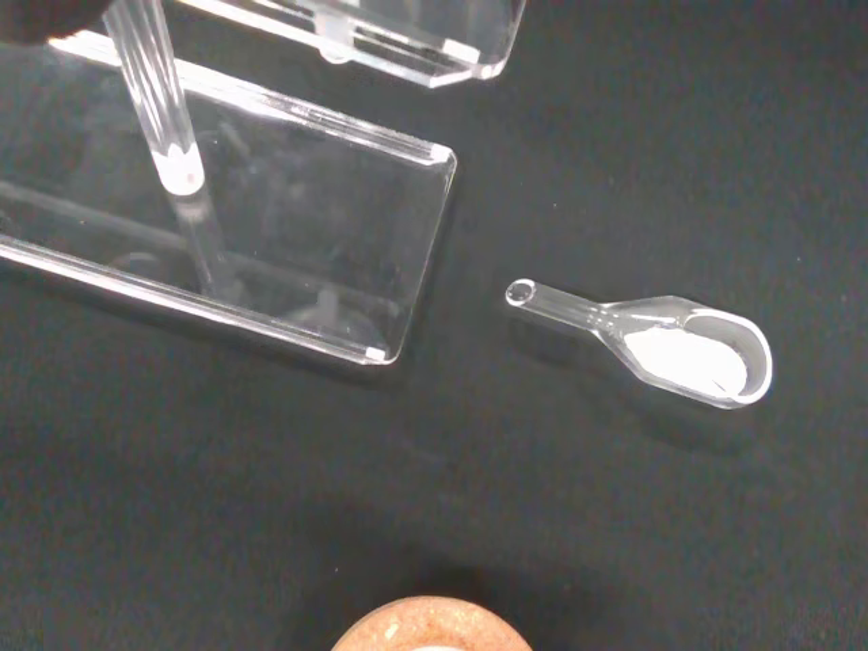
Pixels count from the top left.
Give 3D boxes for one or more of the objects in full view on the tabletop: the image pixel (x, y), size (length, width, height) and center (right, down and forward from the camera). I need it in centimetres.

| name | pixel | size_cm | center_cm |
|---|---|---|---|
| glass weighing funnel | [685, 347] | [10.4, 3.2, 2.5] | [8.0, 0.5, 32.0] |

